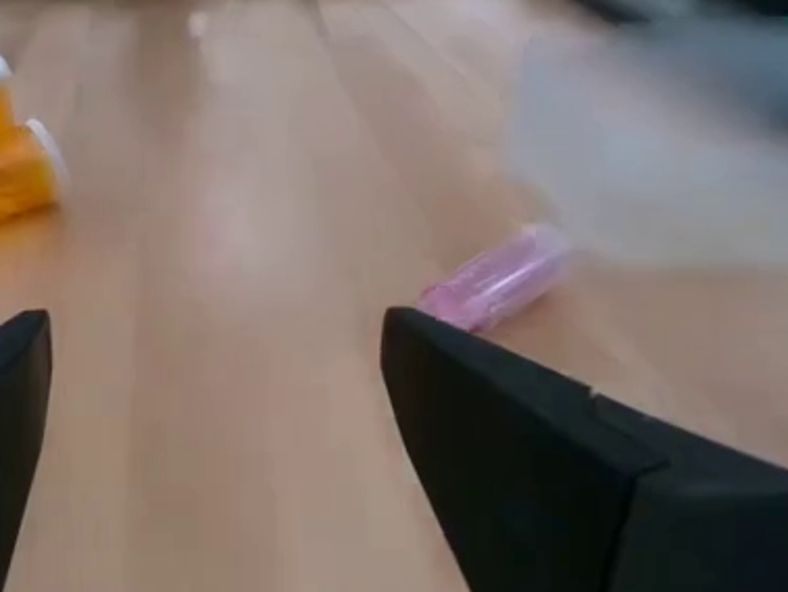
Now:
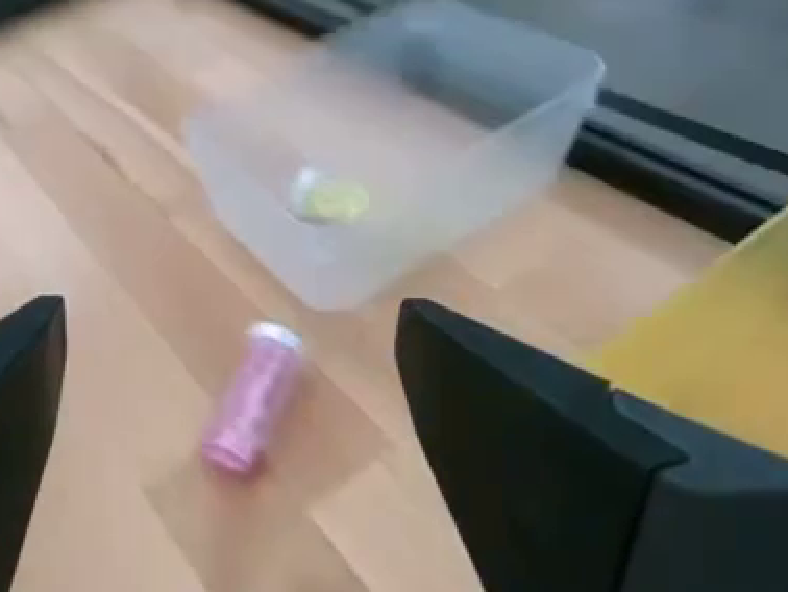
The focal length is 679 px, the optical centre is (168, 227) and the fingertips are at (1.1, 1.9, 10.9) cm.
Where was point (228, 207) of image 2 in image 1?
[516, 153]
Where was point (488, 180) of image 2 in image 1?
out of view
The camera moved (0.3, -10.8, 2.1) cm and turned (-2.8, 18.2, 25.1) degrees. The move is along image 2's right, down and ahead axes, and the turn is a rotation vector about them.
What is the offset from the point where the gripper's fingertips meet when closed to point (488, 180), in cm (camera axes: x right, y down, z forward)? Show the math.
Same point in image 1: out of view, so can't triangulate
Depth by eye ~ 33.0 cm
Right of the camera = (x - centre x) * depth / focal length = (488 - 168) * 33.0 / 679 = 15.6 cm
Down from the camera = (y - centre y) * depth / focal length = (180 - 227) * 33.0 / 679 = -2.3 cm
Offset = (right, down, depth) - fingertips = (15.6, -2.3, 33.0) - (1.1, 1.9, 10.9) = (14.5, -4.2, 22.1) cm
Would the fingertips close on that exact spot? no
